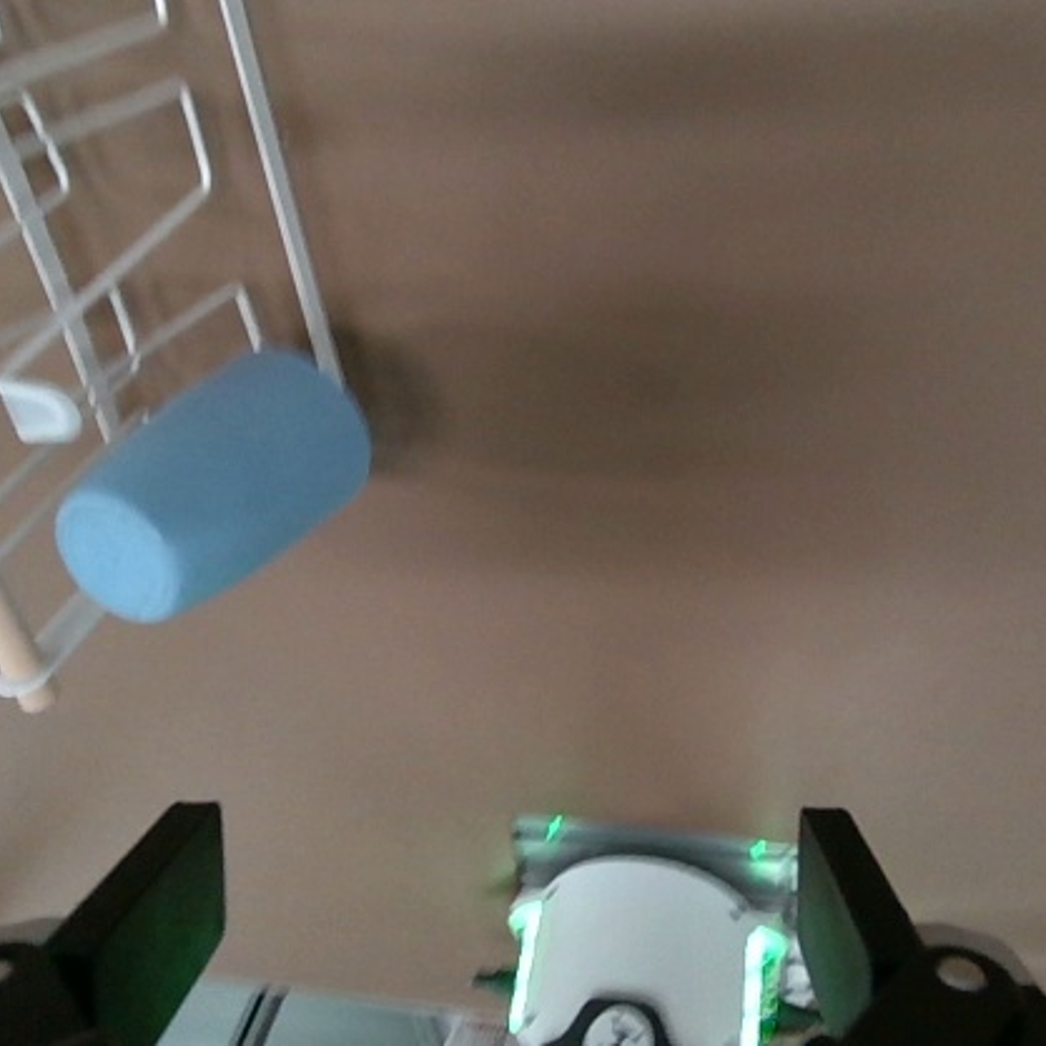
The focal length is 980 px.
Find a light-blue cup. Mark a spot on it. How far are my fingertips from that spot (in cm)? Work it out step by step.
Where the fingertips would meet: at (516, 822), depth ≈ 16.4 cm
Light-blue cup: at (254, 455), depth ≈ 36.8 cm
Forward = object depth - fingertip depth = 36.8 - 16.4 = 20.4 cm
Right of the fingertips ≈ -11.2 cm
Down from the fingertips ≈ -6.2 cm
Total distance = sqrt(forward^2 + right^2 + down^2) = sqrt(20.4^2 + (-11.2)^2 + (-6.2)^2) = 24.1 cm
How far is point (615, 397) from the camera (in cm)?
44.0
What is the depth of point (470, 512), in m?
0.492
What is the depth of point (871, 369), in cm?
41.0
